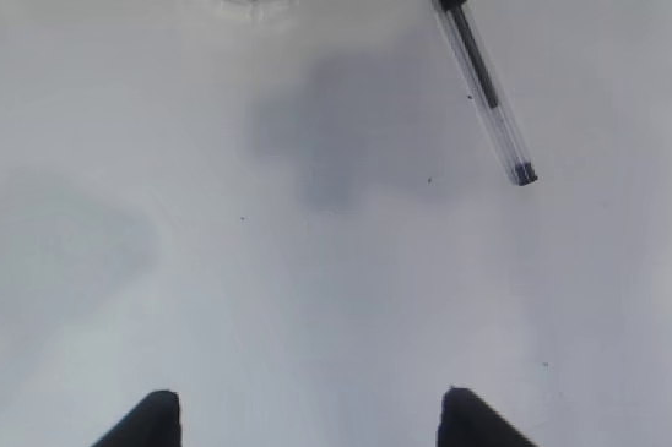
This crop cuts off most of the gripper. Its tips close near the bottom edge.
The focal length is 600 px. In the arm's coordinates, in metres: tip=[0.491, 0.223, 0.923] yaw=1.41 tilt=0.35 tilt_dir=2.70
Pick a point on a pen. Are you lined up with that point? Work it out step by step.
Pen: at (459, 27)
Where the gripper would land: (272, 335)
Offset right in the picture: about 0.079 m
Offset up in the picture: about 0.134 m
Picture right, in the arm's axes = (cos(yaw), sin(yaw)) = (cos(1.41), sin(1.41)) = (0.160, 0.987)
Picture up, in the arm's axes = (-sin(yaw), cos(yaw)) = (-0.987, 0.160)
Move = offset right * picture right + offset up * picture up = 0.079 * (0.160, 0.987) + 0.134 * (-0.987, 0.160) = (-0.120, 0.099) m
Target = tip + move = (0.491, 0.223) + (-0.120, 0.099) = (0.371, 0.322) m
Length of the move = sqrt((-0.120)^2 + 0.099^2) = 0.156 m
Lined up (within 0.02 m)? 0.156 >= 0.02, so no
